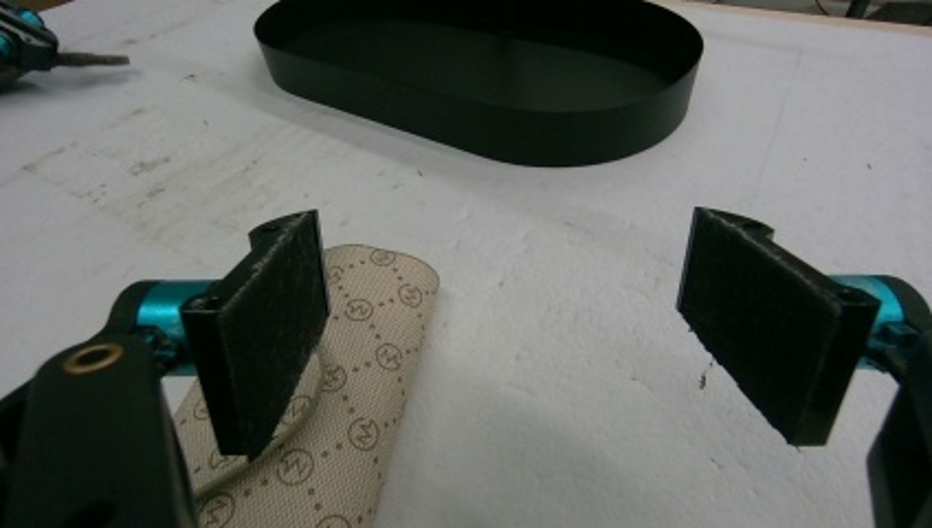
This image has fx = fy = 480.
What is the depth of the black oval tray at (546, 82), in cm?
28.0
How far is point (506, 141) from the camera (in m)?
0.230
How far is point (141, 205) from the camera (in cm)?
23.6
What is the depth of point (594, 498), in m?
0.127
